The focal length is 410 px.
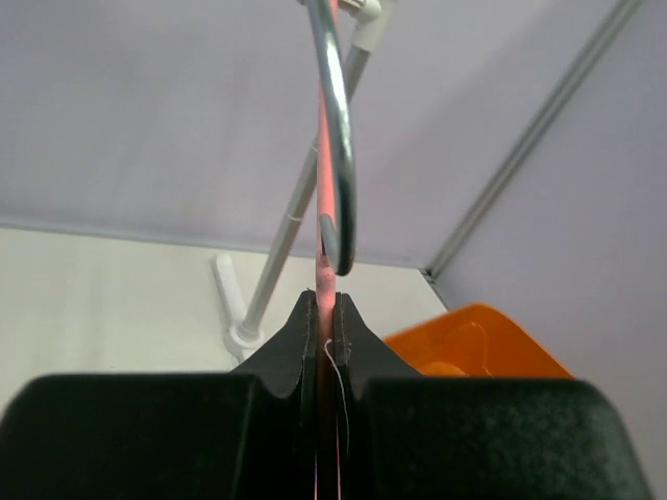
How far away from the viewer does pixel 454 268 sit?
1061 millimetres

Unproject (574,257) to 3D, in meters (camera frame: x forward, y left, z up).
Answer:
(0.804, -0.478, -0.008)

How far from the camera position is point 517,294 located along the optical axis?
2.962ft

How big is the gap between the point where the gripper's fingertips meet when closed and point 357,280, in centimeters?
75.0

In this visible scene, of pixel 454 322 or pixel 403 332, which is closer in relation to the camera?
pixel 403 332

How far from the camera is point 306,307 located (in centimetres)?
12.6

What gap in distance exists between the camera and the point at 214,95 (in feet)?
2.04

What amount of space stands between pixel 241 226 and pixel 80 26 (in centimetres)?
40.0

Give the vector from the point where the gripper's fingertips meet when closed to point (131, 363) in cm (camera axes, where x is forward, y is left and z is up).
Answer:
(38.1, 26.5, -12.5)

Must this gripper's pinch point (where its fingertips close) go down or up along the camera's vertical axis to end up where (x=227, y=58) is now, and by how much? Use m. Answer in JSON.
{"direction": "up", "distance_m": 0.306}

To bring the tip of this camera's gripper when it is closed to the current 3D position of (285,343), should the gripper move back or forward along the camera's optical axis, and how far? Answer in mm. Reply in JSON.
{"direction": "back", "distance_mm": 53}

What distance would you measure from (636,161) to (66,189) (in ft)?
3.20

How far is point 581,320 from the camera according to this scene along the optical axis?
781mm

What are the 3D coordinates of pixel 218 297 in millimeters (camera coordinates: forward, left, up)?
(685, 197, -74)

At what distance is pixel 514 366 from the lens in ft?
2.30

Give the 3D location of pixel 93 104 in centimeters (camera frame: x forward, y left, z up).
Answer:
(57.2, 34.4, 21.2)

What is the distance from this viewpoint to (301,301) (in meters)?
0.13

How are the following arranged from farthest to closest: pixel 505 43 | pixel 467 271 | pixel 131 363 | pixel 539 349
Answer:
pixel 467 271 → pixel 505 43 → pixel 539 349 → pixel 131 363

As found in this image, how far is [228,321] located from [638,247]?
2.360 feet

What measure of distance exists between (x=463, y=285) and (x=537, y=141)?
380mm

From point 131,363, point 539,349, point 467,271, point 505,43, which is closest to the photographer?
point 131,363

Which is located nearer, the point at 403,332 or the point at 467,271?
the point at 403,332

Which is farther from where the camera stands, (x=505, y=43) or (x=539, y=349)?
(x=505, y=43)

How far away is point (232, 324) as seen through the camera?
62.3 centimetres

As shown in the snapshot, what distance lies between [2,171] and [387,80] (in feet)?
2.02

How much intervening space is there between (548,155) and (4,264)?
1.00 meters

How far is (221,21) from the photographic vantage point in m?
0.56
